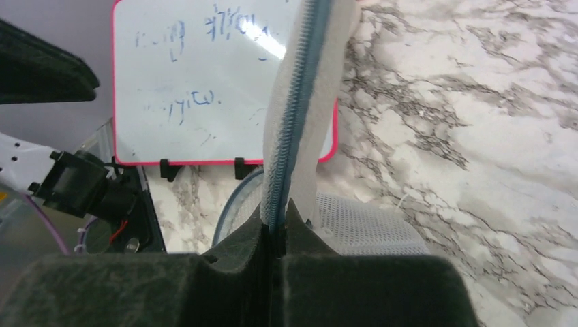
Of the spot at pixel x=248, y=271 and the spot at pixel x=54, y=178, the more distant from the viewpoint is the spot at pixel x=54, y=178.
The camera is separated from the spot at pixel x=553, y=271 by 25.0 cm.
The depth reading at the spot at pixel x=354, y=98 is 42.6 cm.
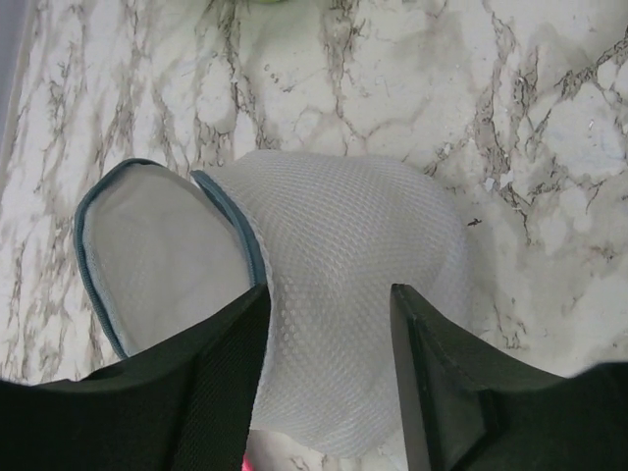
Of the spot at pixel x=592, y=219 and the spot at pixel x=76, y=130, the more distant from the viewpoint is the spot at pixel x=76, y=130.
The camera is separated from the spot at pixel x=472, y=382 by 6.4 cm.
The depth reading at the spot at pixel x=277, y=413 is 18.9 cm.
